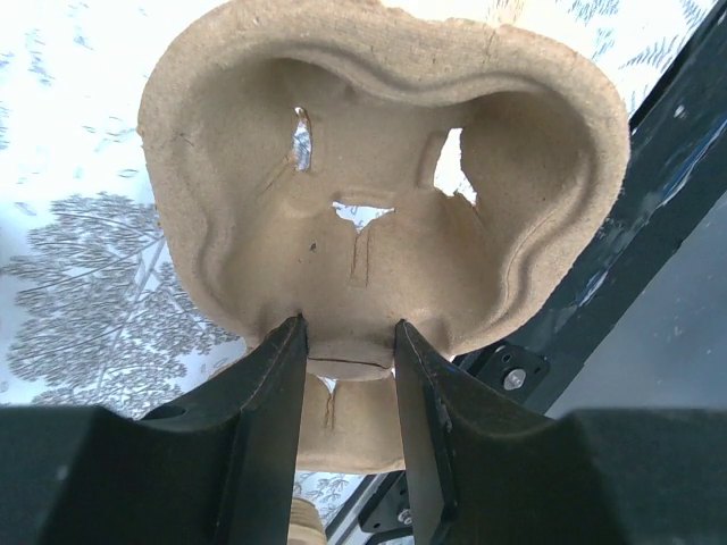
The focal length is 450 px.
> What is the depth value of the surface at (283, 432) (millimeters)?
~102 millimeters
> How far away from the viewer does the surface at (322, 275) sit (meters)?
~0.149 meters
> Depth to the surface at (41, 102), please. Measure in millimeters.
~165 millimeters
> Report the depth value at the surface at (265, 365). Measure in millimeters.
~102 millimeters
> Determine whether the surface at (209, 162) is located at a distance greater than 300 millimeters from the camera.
no
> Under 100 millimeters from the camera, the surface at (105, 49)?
no
